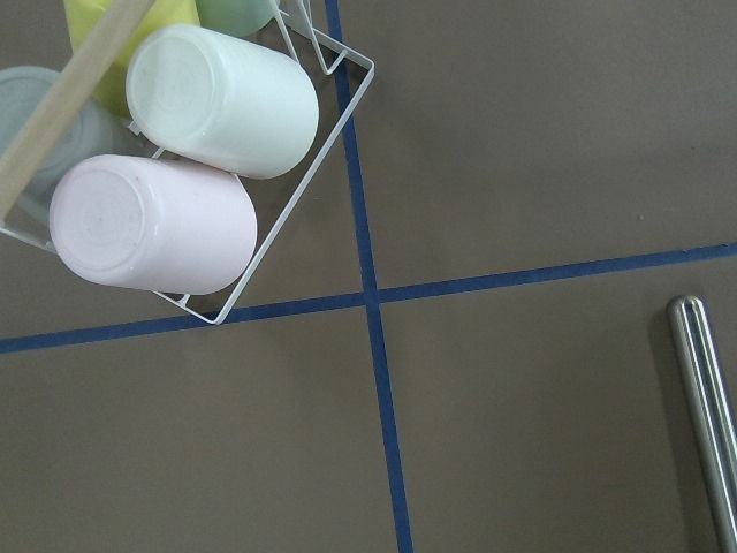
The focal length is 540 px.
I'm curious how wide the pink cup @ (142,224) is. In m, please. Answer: about 0.059 m
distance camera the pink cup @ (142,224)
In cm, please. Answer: about 22.7 cm
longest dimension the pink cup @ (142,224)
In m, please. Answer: about 0.097 m
